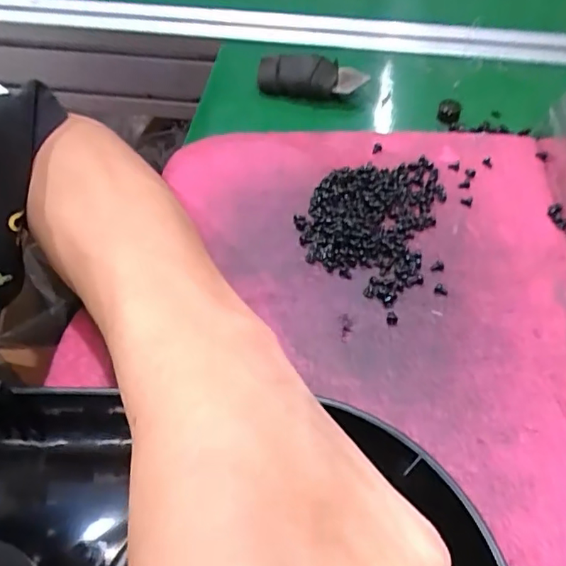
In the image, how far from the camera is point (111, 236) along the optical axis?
0.21 m

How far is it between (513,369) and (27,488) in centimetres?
20.5

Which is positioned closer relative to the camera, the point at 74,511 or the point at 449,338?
the point at 74,511

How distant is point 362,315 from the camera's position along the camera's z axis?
258 mm

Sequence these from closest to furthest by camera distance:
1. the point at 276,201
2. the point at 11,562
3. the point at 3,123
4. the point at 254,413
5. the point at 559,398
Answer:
the point at 254,413 < the point at 11,562 < the point at 559,398 < the point at 3,123 < the point at 276,201

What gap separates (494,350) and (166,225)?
0.508 ft

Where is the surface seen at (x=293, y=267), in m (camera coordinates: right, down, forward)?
(0.005, -0.008, 0.272)

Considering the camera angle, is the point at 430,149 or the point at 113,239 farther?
the point at 430,149

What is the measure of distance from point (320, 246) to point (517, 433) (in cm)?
12.4

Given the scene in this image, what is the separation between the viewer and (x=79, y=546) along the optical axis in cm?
19.2

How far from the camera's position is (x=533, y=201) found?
0.973ft

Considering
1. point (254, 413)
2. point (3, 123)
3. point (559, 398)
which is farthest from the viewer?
point (3, 123)

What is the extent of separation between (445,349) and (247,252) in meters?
0.11

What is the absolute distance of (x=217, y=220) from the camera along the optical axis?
28.8 cm

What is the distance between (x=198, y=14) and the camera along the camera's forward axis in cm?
44.0

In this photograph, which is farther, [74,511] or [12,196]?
[12,196]

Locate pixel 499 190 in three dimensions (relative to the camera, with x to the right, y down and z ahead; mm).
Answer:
(121, -52, 300)

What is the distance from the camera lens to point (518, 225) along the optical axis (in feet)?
0.93

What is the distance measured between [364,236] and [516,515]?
0.14 meters

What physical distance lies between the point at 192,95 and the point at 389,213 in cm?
25.1

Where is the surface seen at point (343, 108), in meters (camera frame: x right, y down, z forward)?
(0.041, -0.119, 0.367)

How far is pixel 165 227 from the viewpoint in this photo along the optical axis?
0.704 feet

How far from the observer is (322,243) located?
0.28 meters
